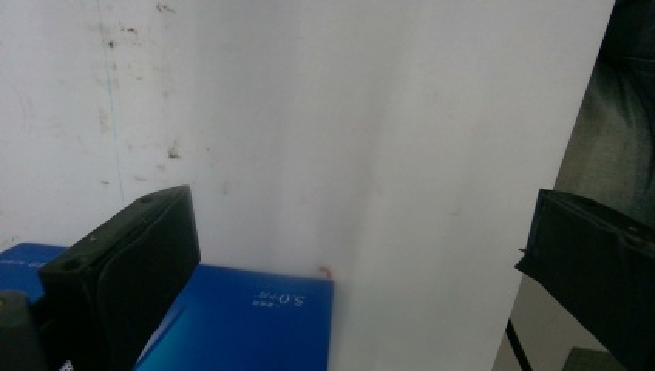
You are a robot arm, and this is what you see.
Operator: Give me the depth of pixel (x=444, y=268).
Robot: 24.7 cm
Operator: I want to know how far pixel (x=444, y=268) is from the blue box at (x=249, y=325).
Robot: 14.2 cm
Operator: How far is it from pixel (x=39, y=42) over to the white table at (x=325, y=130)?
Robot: 18.7 cm
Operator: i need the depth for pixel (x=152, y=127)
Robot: 22.3 cm
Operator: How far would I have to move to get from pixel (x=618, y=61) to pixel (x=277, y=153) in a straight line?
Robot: 35.2 cm
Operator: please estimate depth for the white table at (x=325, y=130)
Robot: 21.8 cm
